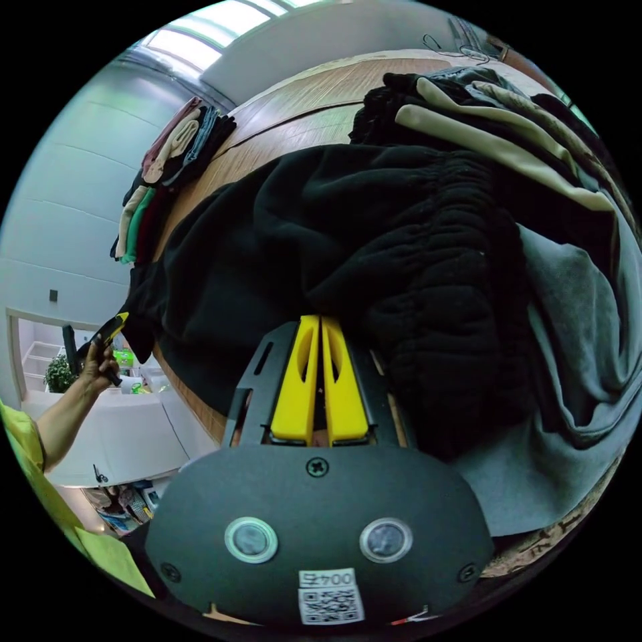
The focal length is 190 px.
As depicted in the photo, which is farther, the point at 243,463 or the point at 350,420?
the point at 350,420

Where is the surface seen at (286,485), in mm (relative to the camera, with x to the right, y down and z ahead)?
(-10, 44, 40)

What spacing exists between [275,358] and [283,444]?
40 mm

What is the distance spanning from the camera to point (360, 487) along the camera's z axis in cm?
3.9

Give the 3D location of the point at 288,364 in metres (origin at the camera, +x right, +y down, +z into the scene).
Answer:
(-0.016, 0.018, 0.085)

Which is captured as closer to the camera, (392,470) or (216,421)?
(392,470)

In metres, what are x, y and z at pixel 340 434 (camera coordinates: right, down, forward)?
(0.006, 0.039, 0.060)

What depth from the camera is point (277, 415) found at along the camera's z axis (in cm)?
6.5

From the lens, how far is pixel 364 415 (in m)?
0.066

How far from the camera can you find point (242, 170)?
1.037 ft

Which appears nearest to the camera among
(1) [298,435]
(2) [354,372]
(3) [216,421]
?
(1) [298,435]

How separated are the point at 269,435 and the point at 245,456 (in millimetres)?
16

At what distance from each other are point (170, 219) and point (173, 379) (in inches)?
26.98

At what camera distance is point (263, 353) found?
9.1cm

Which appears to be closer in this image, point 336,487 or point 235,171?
point 336,487

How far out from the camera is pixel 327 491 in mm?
39

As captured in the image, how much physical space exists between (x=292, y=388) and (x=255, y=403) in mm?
16

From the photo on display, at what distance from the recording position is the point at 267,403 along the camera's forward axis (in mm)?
68

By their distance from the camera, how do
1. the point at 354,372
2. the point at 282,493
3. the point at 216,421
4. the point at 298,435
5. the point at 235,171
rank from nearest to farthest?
the point at 282,493, the point at 298,435, the point at 354,372, the point at 216,421, the point at 235,171

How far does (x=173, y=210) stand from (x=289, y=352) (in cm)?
89.6

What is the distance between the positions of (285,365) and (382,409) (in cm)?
4.7

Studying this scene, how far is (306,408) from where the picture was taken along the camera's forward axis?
0.221ft

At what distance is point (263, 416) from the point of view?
64mm
